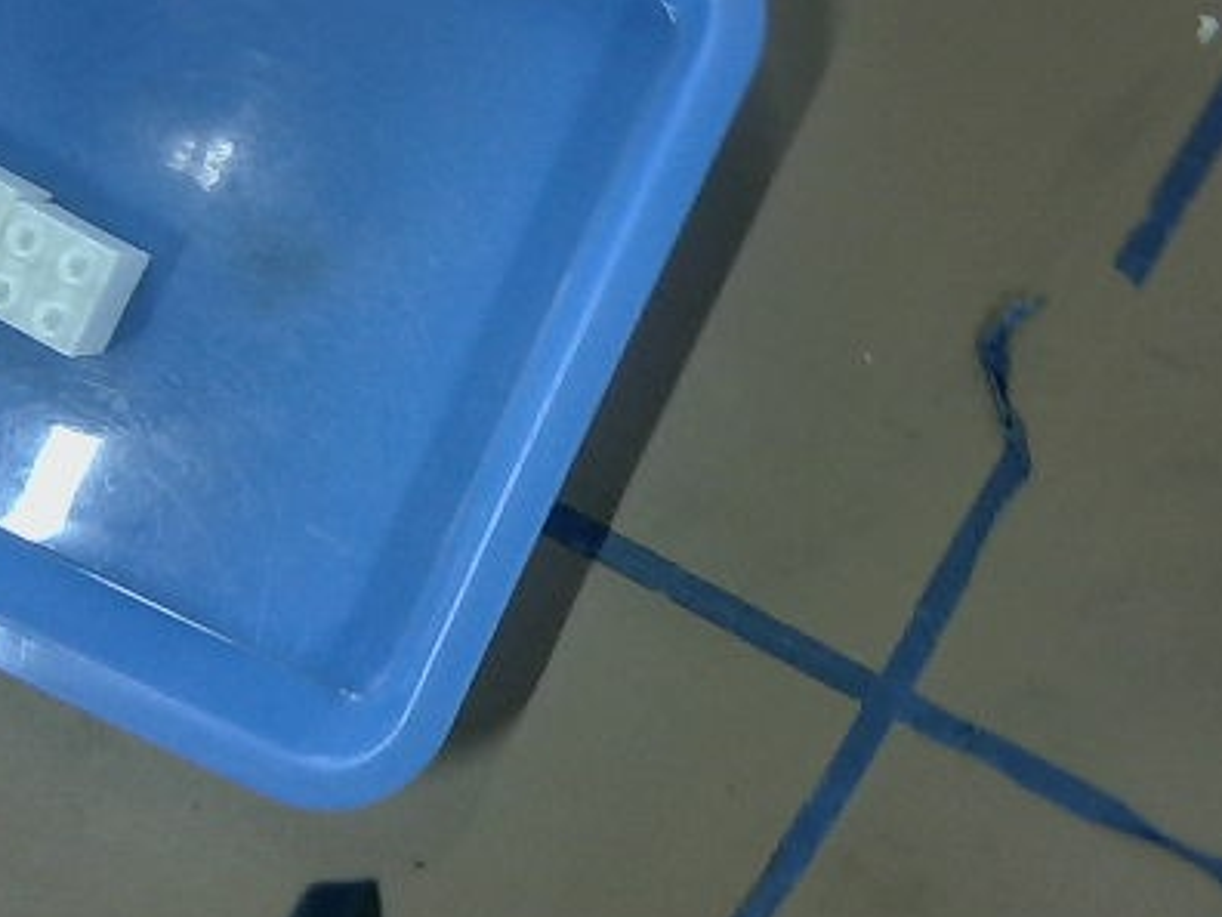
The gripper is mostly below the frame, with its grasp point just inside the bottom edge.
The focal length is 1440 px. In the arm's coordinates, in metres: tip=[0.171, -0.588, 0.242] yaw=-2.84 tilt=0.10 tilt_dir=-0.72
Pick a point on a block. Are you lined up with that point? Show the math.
Block: pixel (60, 279)
Spot straight below the gripper: (800, 576)
Error right in the picture ~ -0.198 m
Error up in the picture ~ 0.086 m
Picture right, in the arm's axes = (cos(yaw), sin(yaw)) = (cos(-2.84), sin(-2.84)) = (-0.955, -0.297)
Picture up, in the arm's axes = (-sin(yaw), cos(yaw)) = (0.297, -0.955)
Move = error right * picture right + error up * picture up = -0.198 * (-0.955, -0.297) + 0.086 * (0.297, -0.955) = (0.215, -0.023) m
Target = tip + move = (0.171, -0.588) + (0.215, -0.023) = (0.386, -0.611) m
Distance to move = sqrt(0.215**2 + (-0.023)**2) = 0.216 m
Lined up (within 0.02 m)? 0.216 >= 0.02, so no
